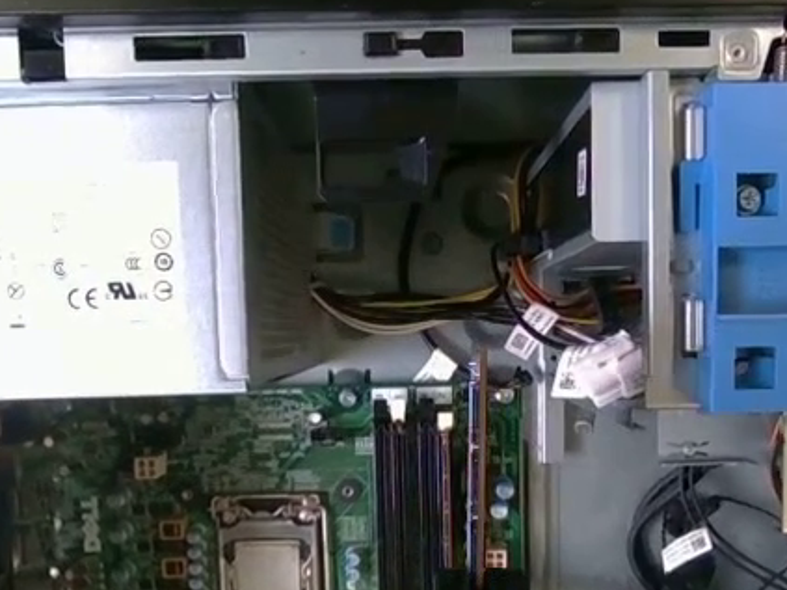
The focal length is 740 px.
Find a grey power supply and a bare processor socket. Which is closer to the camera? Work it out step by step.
Grey power supply: pixel (21, 250), depth ~ 19.2 cm
Bare processor socket: pixel (268, 581), depth ~ 34.2 cm
Compare the depths: 19.2 < 34.2
Answer: grey power supply
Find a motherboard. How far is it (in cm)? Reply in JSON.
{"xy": [106, 499], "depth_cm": 34.1}
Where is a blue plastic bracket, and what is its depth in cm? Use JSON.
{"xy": [769, 250], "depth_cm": 18.7}
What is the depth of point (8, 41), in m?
0.178
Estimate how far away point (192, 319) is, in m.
0.194
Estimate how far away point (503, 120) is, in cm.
25.5
